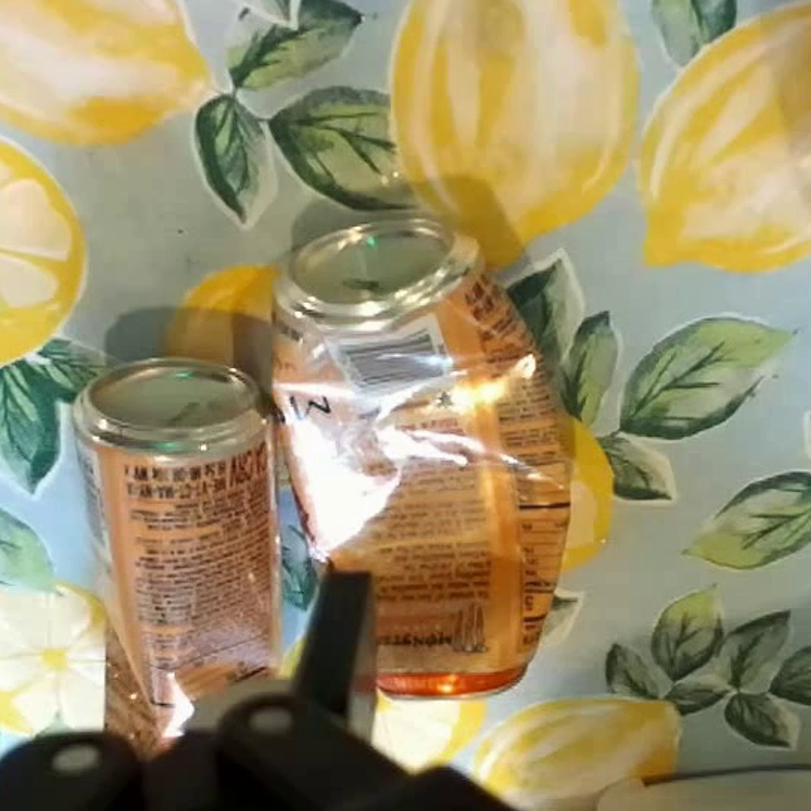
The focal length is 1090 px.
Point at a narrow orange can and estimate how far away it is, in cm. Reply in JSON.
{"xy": [425, 422], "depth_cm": 30.5}
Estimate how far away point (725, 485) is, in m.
0.365
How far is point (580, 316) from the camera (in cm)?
33.6
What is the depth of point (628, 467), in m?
0.362
